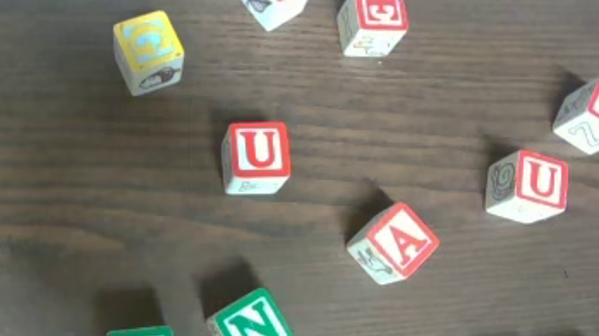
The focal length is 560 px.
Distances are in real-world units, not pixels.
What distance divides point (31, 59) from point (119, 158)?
78 millimetres

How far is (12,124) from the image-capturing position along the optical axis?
0.942ft

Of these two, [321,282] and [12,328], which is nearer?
[12,328]

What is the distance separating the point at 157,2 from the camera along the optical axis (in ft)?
1.100

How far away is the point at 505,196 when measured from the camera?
0.333m

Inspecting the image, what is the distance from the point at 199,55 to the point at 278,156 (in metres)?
0.088

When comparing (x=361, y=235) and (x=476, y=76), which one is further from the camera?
(x=476, y=76)

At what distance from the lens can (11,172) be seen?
0.279 metres

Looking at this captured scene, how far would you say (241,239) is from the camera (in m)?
0.302

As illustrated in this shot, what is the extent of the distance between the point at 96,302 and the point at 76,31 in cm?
15.8

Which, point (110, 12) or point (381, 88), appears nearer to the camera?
point (110, 12)

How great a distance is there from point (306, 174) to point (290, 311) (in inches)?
3.09

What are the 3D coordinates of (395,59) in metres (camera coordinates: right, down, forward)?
(0.059, -0.068, 0.368)

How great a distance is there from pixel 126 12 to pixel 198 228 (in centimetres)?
13.9

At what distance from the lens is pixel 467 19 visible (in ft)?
1.291

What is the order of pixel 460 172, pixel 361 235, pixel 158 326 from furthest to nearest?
1. pixel 460 172
2. pixel 361 235
3. pixel 158 326

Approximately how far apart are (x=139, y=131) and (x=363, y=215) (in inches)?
5.32

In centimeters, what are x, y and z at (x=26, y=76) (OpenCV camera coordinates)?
(-15.3, -5.2, 29.8)

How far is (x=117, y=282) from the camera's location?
0.276m

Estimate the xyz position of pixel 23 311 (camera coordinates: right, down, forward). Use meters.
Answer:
(-0.138, 0.071, 0.258)

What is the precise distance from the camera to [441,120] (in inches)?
14.25

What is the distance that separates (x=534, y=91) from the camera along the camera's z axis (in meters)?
0.388

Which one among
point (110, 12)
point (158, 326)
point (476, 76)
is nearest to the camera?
point (158, 326)
